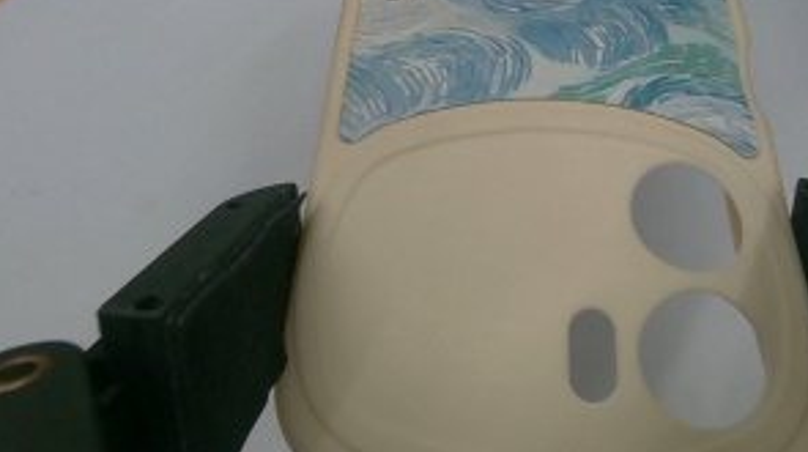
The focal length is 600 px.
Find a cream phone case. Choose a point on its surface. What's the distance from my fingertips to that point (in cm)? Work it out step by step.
Where the fingertips would meet: at (534, 217), depth: about 11.4 cm
Cream phone case: at (540, 69), depth: about 9.3 cm
Forward = object depth - fingertip depth = 9.3 - 11.4 = -2.1 cm
Right of the fingertips: about -0.1 cm
Down from the fingertips: about -2.4 cm
Total distance = sqrt(forward^2 + right^2 + down^2) = sqrt((-2.1)^2 + (-0.1)^2 + (-2.4)^2) = 3.2 cm
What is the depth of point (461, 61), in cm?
9.4
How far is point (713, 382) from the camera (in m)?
0.17
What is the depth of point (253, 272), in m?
0.07
